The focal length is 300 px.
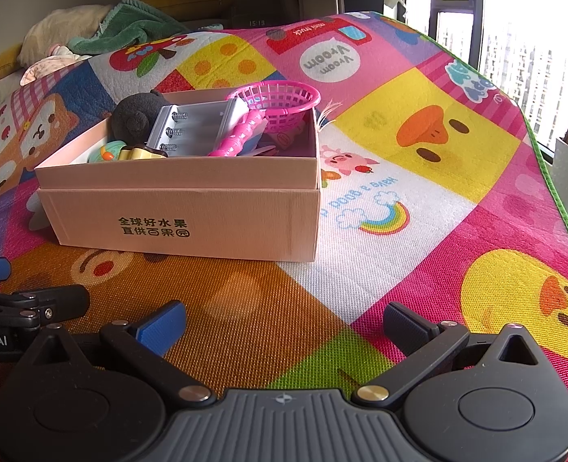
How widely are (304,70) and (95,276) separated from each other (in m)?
0.342

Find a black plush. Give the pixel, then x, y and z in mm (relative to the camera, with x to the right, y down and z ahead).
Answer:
[134,119], at (-128, -95, 223)

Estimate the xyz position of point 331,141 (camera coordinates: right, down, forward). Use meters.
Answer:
(0.055, -0.105, 0.340)

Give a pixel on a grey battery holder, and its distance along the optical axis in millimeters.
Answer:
[194,131], 214 millimeters

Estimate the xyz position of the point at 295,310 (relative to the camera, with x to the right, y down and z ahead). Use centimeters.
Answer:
(0.6, 4.3, 16.1)

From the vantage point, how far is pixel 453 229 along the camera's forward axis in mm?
217

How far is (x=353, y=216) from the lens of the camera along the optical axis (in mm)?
230

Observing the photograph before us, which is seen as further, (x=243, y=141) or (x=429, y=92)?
(x=429, y=92)

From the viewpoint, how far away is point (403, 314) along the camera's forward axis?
0.116 meters

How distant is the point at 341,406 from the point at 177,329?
0.102 metres

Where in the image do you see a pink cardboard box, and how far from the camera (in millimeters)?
(182,219), 172 millimeters

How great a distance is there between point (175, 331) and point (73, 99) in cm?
46.6

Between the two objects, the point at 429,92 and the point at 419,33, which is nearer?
the point at 429,92

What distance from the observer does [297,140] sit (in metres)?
0.230

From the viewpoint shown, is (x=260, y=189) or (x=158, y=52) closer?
(x=260, y=189)

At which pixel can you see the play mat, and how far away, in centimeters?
(441, 141), 33.6 centimeters

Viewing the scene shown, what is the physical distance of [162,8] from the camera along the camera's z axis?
73.2 centimetres

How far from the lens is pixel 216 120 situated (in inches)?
8.25

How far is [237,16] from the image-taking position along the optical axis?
786 mm

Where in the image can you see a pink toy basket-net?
(276, 101)

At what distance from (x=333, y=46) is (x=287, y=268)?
34.7cm

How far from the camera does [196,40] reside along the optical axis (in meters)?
0.367
